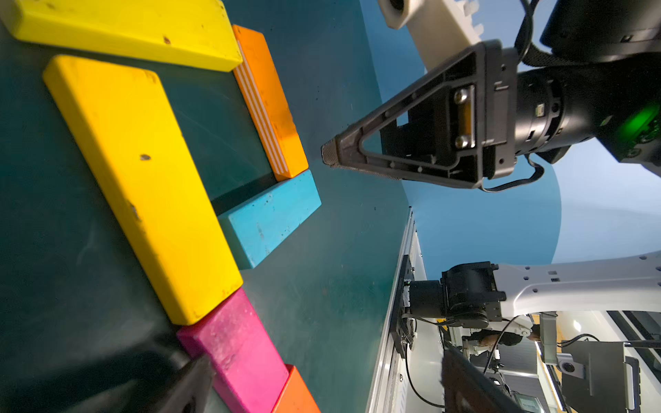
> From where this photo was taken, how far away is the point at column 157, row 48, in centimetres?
9.2
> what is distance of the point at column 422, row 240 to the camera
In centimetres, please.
66.8
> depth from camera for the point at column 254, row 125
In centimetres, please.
14.9
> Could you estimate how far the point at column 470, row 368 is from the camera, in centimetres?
7.7
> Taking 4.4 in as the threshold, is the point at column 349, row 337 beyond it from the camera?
yes
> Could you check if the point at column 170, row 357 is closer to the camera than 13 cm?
yes
